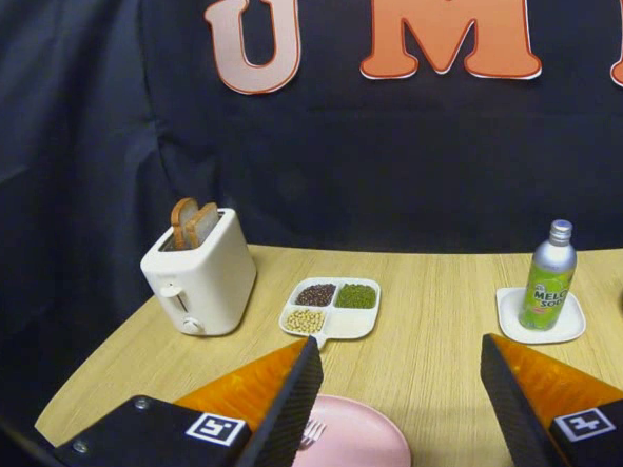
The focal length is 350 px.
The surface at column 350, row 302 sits 0.58 metres from the camera.
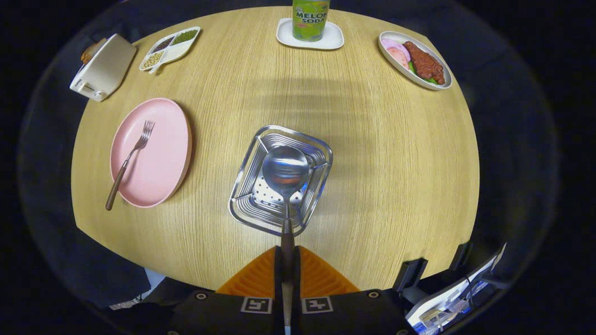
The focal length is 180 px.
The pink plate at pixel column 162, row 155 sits 0.25 metres from the camera.
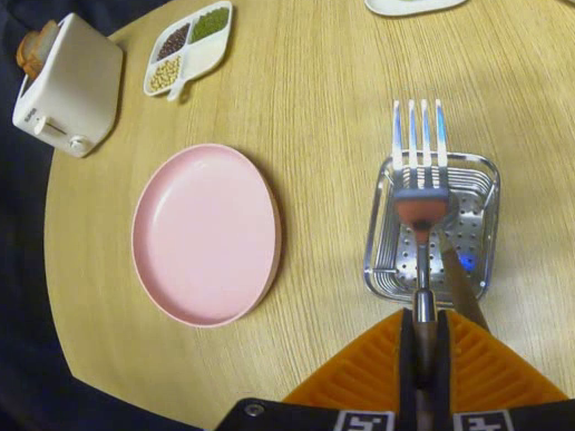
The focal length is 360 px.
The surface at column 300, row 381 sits 0.32 metres from the camera.
